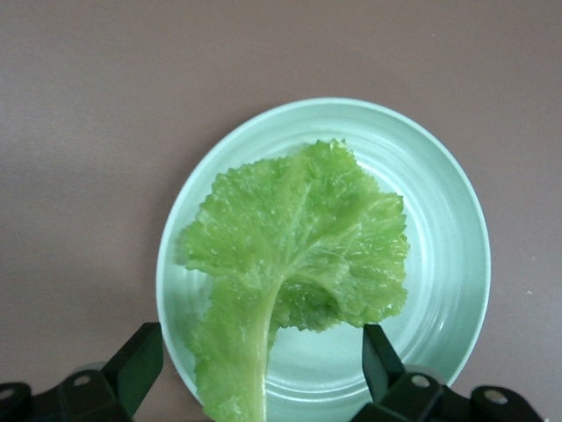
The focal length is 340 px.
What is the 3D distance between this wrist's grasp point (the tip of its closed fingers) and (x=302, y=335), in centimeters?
4.3

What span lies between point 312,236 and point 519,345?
20.0 centimetres

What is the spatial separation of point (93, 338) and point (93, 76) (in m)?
0.14

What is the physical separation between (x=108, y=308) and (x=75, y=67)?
0.425ft

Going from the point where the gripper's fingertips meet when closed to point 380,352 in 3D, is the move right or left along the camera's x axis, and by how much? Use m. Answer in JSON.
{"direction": "right", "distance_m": 0.046}

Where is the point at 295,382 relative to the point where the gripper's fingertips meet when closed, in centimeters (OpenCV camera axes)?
(1.7, 3.7, 3.5)

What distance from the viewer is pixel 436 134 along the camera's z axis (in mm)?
230

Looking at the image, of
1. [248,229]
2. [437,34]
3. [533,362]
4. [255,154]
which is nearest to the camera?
[248,229]

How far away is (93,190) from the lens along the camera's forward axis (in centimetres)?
18.1

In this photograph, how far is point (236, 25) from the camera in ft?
0.65

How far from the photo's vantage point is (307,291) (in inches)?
6.69

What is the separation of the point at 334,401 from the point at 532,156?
22.2cm

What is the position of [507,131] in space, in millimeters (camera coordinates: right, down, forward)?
(162, -60, 243)

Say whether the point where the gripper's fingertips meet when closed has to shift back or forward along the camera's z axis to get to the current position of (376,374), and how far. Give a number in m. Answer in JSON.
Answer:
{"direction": "back", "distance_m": 0.038}

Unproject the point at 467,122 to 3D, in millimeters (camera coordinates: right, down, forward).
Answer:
(128, -64, 235)

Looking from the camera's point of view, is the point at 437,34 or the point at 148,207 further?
the point at 437,34

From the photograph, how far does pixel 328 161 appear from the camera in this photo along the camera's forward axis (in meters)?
0.17

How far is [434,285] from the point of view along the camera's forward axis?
0.22 m

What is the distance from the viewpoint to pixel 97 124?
18.1cm

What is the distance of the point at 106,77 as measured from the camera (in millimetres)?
182

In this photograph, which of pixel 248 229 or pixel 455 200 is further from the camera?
pixel 455 200

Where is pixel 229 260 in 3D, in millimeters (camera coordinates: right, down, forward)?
(-25, 21, 159)

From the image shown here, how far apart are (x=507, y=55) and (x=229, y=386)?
0.922ft

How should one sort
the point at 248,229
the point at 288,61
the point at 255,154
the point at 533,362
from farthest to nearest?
the point at 533,362
the point at 288,61
the point at 255,154
the point at 248,229

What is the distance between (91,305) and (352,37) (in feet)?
0.72

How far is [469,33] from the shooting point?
23.5cm
